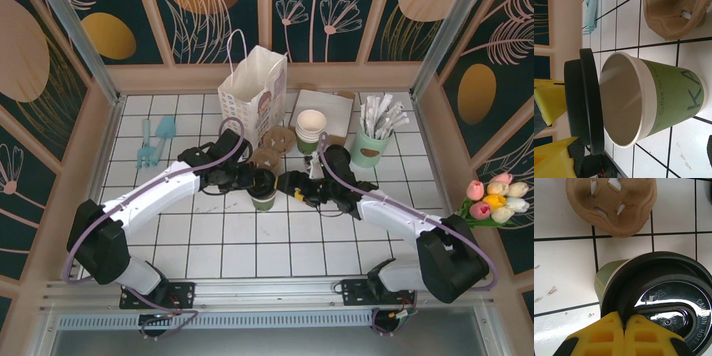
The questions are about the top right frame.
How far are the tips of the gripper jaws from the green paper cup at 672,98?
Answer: 0.053 m
